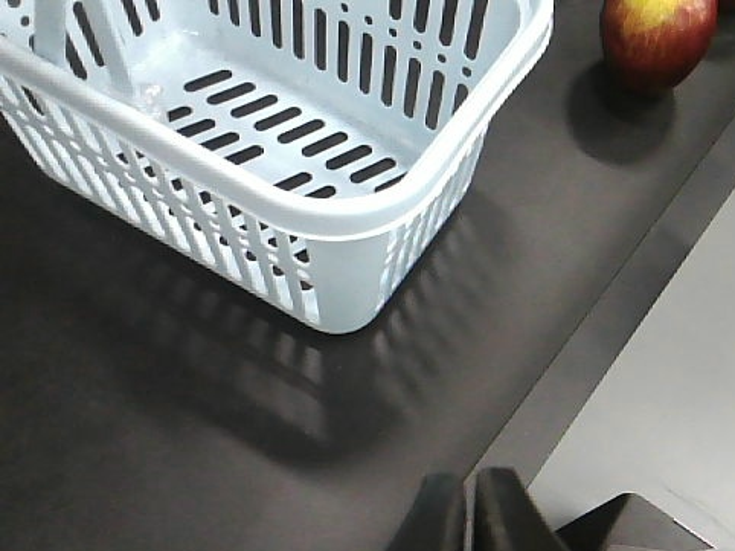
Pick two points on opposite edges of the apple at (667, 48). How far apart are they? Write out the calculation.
True span ≈ 6.8 cm
Opposite edges: (603, 48), (708, 48)
Apparent span = 708 − 603 = 105 px
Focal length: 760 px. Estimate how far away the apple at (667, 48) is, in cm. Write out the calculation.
Distance from the camera = focal length × true span ÷ apparent span = 760 × 6.8 ÷ 105 = 49.2 cm
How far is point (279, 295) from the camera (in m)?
0.389
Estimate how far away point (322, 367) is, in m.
0.407
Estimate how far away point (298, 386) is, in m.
0.399
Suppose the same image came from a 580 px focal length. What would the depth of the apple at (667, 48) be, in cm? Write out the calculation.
Distance from the camera = focal length × true span ÷ apparent span = 580 × 6.8 ÷ 105 = 37.6 cm
